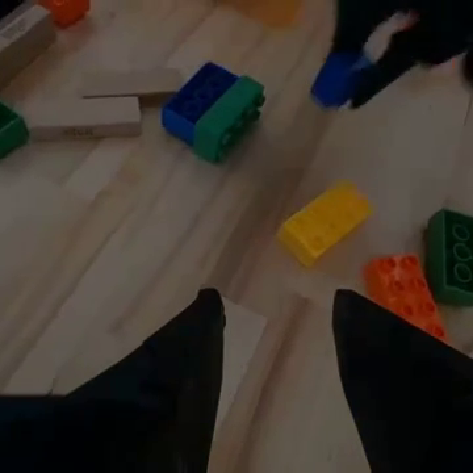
**Question:** A cursor meant for the narrow wooden block at <67, 118> was placed on the blue block at <213, 79> by mistake. Which direction, as seen in this photo, corrects it: left or right?
**Answer:** Left

**Question:** If a robot asked for the leftmost of the blue block at <213, 79> and the narrow wooden block at <67, 118> picked the blue block at <213, 79>, did it make a mistake?
**Answer:** Yes

